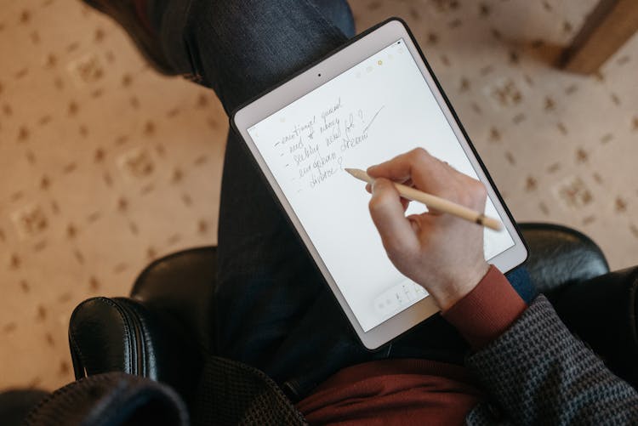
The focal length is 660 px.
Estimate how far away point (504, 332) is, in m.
0.598
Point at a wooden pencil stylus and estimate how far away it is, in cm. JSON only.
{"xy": [435, 202], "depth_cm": 51.5}
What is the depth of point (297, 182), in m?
0.668
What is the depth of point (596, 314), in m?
0.654
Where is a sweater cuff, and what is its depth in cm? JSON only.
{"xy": [486, 309], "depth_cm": 59.3}
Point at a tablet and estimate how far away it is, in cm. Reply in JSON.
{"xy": [361, 136], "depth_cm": 66.8}
